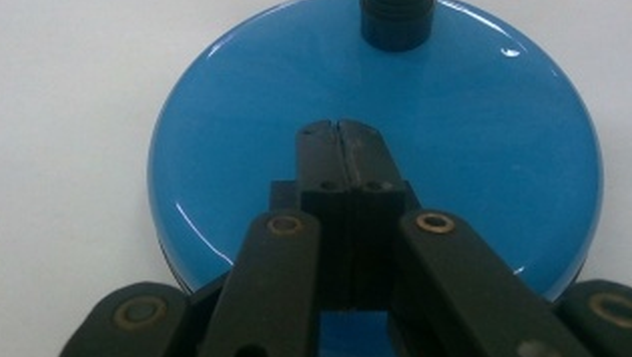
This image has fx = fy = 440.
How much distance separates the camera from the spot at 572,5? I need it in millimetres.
190 mm
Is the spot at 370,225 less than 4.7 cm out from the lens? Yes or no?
no
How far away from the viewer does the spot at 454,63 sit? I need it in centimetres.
14.1 cm
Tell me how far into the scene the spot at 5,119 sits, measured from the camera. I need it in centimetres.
17.6 cm
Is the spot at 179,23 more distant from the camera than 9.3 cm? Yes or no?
yes
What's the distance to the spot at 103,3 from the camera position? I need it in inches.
8.5 in
